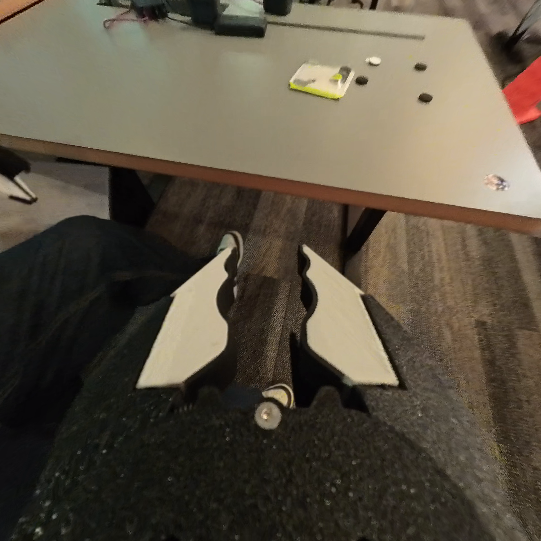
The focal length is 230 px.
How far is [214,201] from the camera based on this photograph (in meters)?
1.201

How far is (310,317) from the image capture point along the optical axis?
0.088 m

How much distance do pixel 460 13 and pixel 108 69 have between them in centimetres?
381.8

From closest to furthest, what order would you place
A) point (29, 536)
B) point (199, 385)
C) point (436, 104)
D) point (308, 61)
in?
point (29, 536) → point (199, 385) → point (436, 104) → point (308, 61)

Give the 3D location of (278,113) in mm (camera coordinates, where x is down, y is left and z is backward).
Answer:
(-300, -15, -434)

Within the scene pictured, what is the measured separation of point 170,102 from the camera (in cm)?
44.3

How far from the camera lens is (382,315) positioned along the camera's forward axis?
8.3cm

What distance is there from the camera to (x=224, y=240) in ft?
3.379

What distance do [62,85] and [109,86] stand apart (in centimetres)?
9.6

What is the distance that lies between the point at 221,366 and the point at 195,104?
1.743ft

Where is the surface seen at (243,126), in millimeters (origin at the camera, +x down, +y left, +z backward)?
(-261, 49, -413)

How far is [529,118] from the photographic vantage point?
1.492 meters

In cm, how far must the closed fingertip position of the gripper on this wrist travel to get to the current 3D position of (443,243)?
126.9

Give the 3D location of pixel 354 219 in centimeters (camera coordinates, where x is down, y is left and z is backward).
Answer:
(-25.0, -41.6, -112.3)

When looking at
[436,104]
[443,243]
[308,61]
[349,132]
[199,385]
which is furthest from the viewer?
[443,243]

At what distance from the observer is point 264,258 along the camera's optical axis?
1050mm

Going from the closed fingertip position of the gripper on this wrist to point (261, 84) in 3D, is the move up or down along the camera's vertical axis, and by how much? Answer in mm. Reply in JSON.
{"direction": "up", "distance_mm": 378}

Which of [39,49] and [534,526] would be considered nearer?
[39,49]

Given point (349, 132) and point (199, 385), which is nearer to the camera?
point (199, 385)

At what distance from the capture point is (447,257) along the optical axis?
1.061 metres

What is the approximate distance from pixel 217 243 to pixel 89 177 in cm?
51.6

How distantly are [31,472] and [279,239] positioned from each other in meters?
0.979

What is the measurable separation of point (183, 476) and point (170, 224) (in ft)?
3.995

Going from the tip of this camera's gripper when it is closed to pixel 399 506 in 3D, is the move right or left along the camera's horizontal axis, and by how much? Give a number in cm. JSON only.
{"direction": "right", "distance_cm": 2.3}

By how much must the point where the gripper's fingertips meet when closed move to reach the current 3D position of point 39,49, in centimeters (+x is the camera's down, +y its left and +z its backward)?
(-50.7, 54.4, -38.3)

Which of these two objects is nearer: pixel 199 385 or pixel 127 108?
pixel 199 385

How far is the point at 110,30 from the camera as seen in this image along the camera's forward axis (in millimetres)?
587
